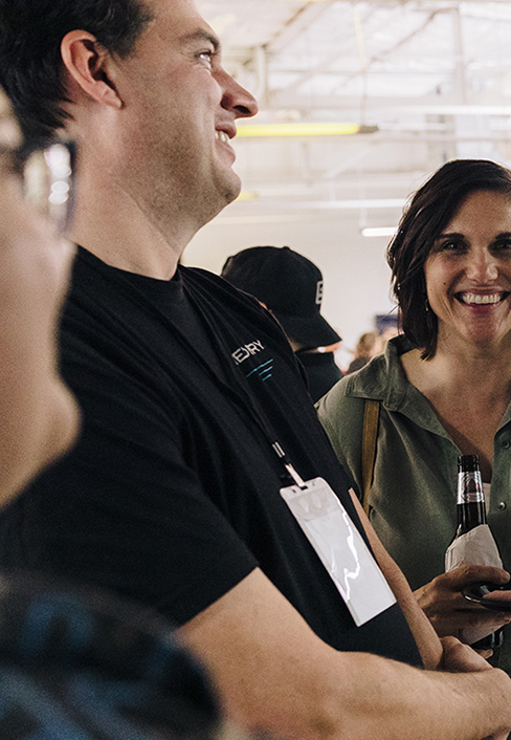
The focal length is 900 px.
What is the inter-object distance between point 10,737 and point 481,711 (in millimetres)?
935

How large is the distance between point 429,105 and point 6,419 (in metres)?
9.15

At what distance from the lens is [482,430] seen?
1.87 meters

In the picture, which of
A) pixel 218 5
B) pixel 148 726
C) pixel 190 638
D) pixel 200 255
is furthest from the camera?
pixel 200 255

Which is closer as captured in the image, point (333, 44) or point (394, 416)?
point (394, 416)

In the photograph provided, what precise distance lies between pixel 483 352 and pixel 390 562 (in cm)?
74

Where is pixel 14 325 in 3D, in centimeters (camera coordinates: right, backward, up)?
(-12, -46, 2)

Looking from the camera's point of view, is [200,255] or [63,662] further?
[200,255]

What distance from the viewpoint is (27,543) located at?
804mm

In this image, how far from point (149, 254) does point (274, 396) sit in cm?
25

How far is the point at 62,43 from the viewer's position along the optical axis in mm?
1158

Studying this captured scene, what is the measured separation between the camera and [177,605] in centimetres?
80

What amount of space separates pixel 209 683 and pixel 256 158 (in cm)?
1407

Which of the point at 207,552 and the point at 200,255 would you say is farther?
the point at 200,255

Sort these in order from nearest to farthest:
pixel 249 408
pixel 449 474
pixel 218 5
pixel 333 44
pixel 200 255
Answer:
pixel 249 408 → pixel 449 474 → pixel 218 5 → pixel 333 44 → pixel 200 255

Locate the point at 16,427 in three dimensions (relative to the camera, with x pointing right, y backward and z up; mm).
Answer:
(-126, -473, -30)

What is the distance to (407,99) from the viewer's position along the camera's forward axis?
10.4 m

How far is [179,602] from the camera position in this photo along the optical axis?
798mm

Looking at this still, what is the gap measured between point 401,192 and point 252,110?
12912 mm

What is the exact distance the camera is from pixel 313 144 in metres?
14.0

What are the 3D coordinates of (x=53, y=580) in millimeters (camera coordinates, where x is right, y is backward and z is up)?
(-182, -817, -189)

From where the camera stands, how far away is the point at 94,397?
0.86 metres

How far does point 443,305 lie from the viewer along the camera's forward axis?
1952 millimetres
